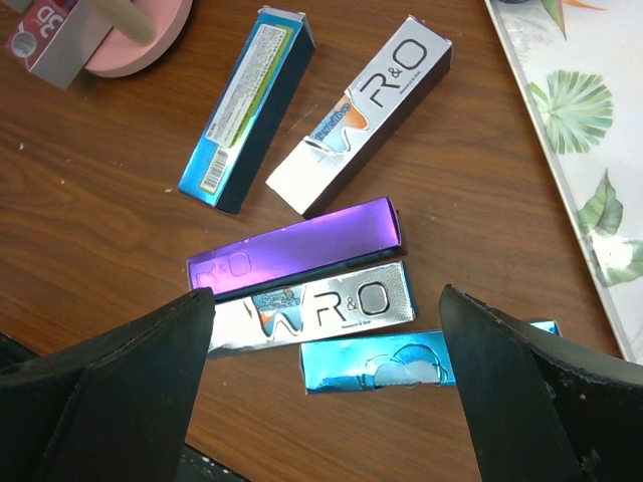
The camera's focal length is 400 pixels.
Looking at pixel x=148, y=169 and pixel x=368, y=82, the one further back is pixel x=148, y=169.
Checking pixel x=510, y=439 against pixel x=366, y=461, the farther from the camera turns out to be pixel x=366, y=461.
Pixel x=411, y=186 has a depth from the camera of 35.1cm.
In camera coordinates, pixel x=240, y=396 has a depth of 37.4cm.
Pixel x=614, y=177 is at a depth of 30.2cm.
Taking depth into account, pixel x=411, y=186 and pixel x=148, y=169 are 28.5cm apart.
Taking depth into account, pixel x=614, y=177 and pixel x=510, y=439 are 29.3cm apart.
